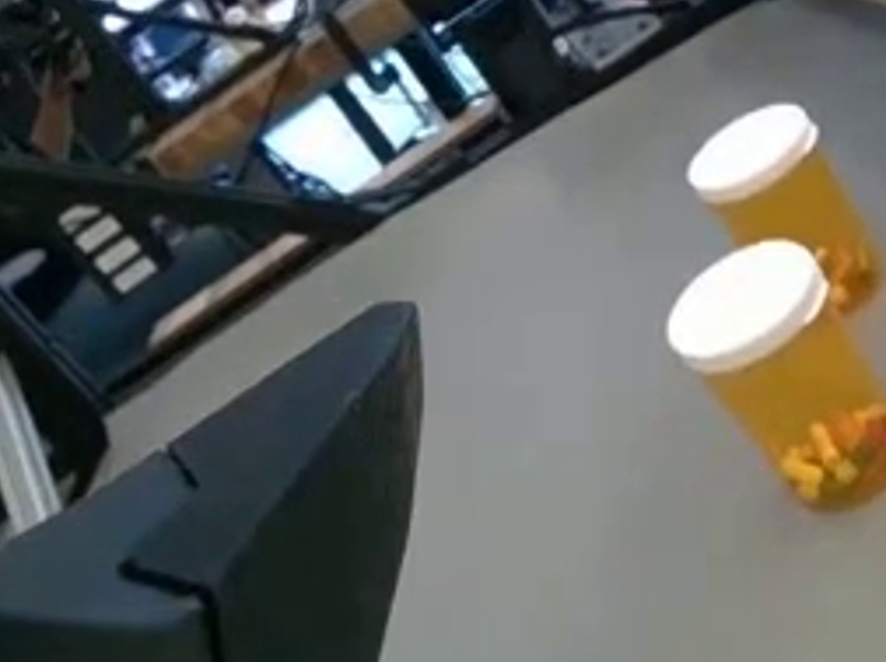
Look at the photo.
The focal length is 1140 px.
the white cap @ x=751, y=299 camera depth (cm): 31
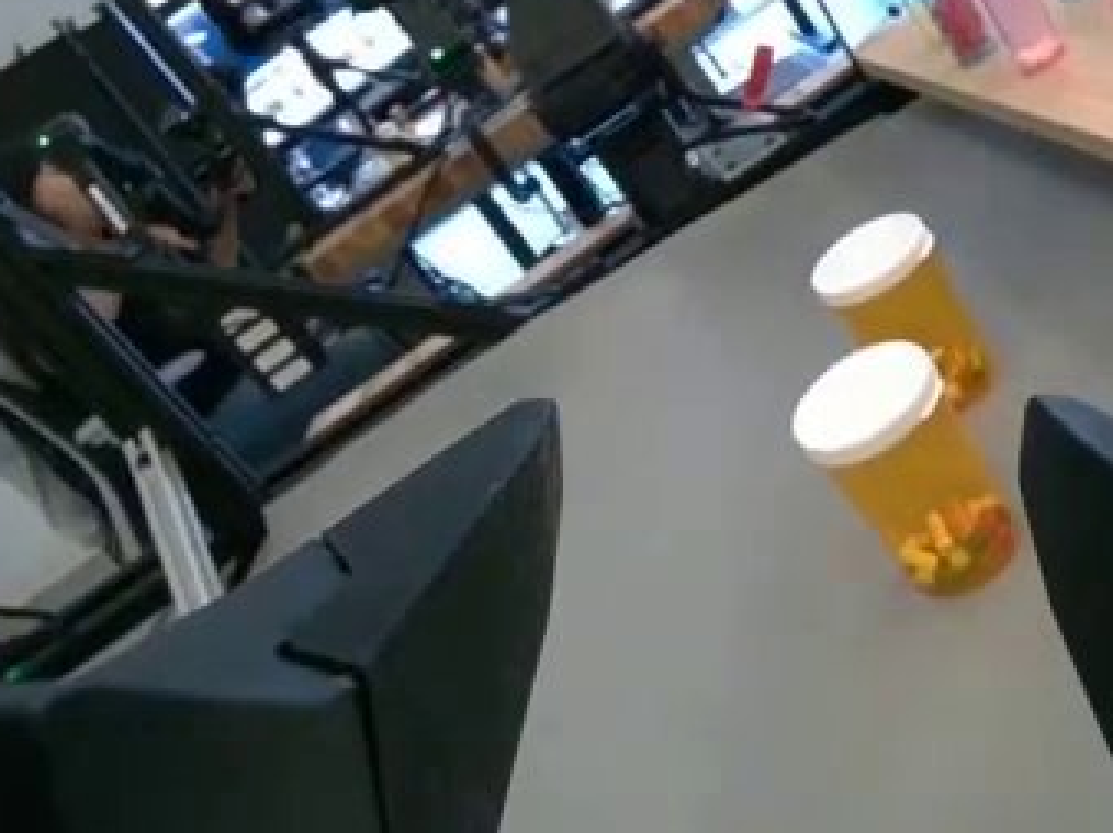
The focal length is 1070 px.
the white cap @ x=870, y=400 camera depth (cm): 31
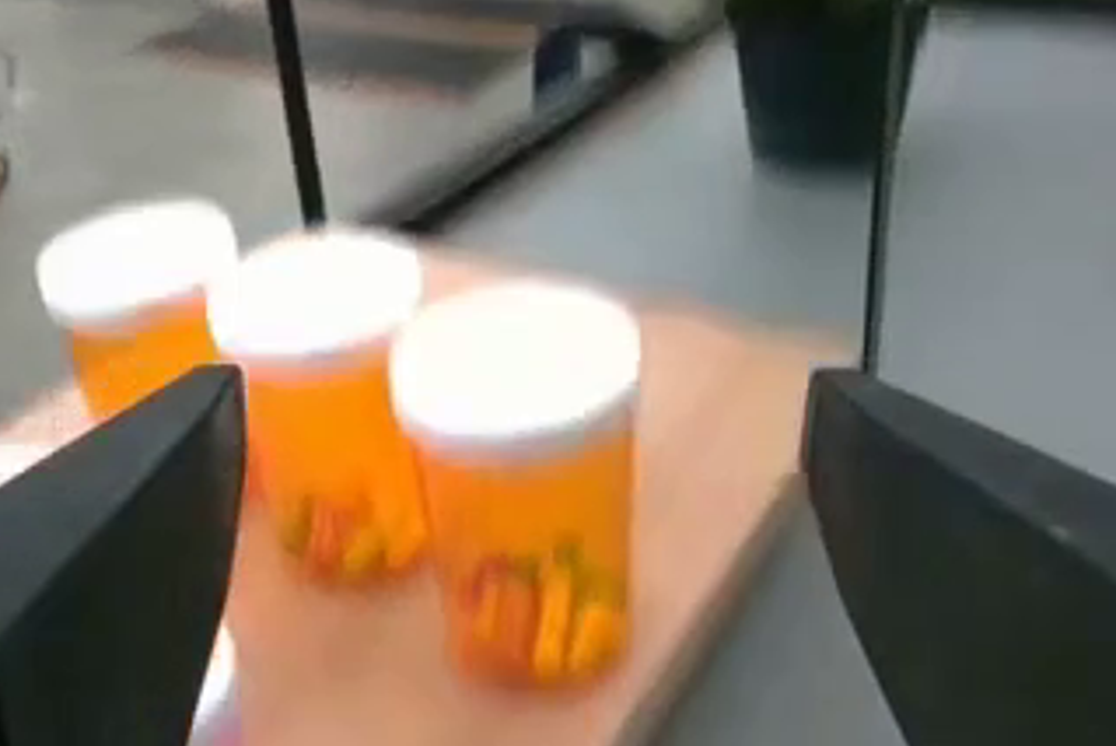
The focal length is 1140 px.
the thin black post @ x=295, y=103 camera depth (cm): 40
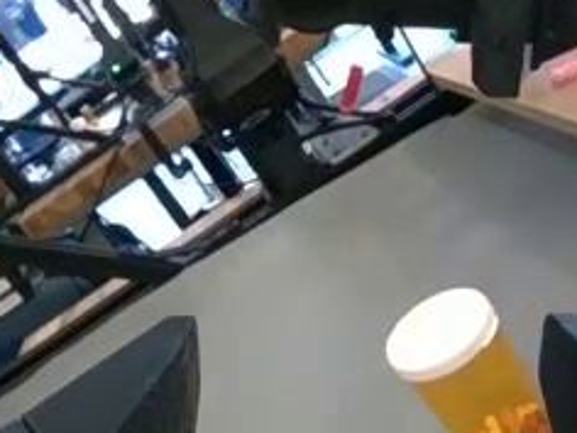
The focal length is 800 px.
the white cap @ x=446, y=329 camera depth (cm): 31
